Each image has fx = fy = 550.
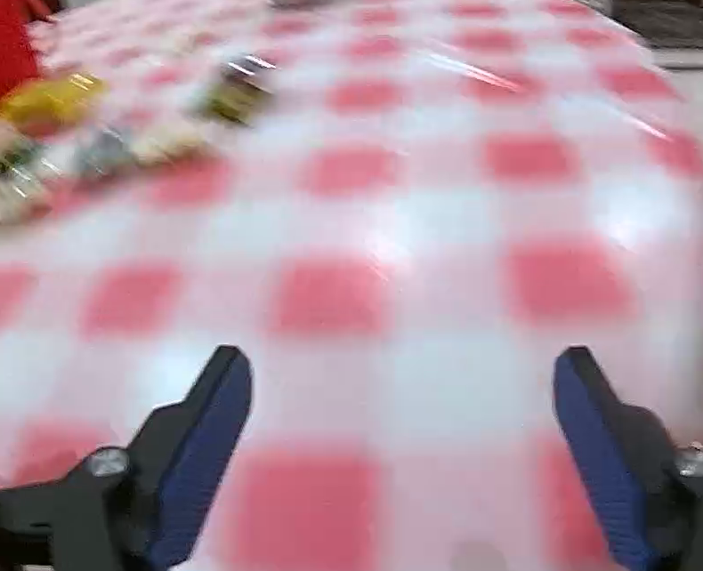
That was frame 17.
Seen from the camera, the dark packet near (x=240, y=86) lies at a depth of 432 mm.
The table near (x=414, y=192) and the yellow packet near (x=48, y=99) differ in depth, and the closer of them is the table.
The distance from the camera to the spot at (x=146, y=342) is 256 mm.
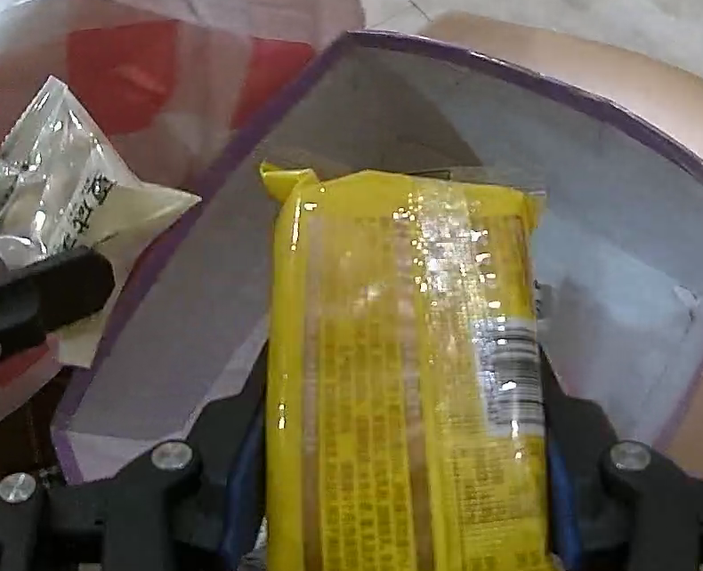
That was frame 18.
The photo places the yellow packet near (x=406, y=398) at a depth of 89 mm.
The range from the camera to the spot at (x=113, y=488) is 74 mm.
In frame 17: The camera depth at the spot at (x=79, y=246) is 326 mm.
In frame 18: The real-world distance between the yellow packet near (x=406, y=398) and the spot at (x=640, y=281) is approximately 258 mm.
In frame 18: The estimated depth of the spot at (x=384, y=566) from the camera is 76 mm.
